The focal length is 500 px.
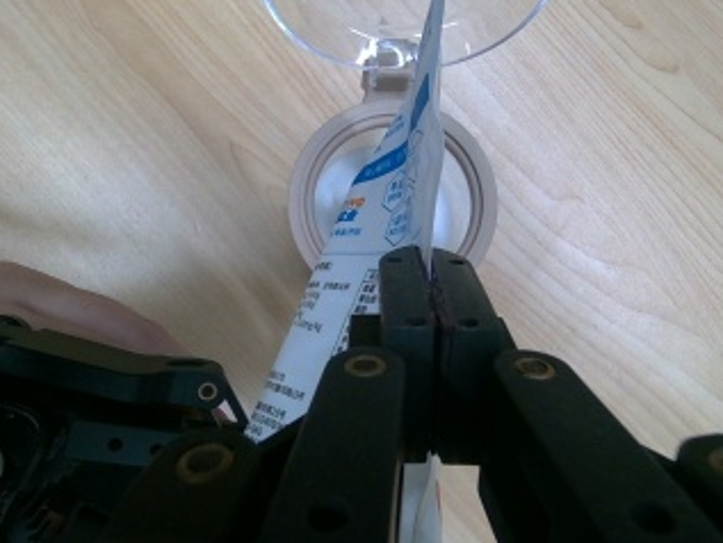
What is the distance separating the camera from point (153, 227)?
10.83 inches

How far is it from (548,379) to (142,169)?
261mm

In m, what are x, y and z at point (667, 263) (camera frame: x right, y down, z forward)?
(0.179, -0.005, 0.282)

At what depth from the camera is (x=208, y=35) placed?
27.5 cm

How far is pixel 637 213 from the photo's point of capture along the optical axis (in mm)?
281

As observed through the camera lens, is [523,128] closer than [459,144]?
No

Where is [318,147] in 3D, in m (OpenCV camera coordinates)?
(-0.016, -0.046, 0.184)

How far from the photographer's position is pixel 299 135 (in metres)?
0.277

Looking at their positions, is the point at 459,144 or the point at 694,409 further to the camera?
the point at 694,409

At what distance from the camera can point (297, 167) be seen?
183mm

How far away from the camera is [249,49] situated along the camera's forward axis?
10.85 inches

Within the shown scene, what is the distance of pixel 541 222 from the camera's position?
0.280 m

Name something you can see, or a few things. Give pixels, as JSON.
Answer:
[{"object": "stemmed glass", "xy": [400, 28]}]

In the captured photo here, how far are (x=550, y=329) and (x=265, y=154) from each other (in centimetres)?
18.9

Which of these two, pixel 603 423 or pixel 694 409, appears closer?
pixel 603 423

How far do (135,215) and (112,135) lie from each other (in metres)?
0.045

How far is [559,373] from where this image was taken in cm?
7.2

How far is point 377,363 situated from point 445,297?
0.91 inches
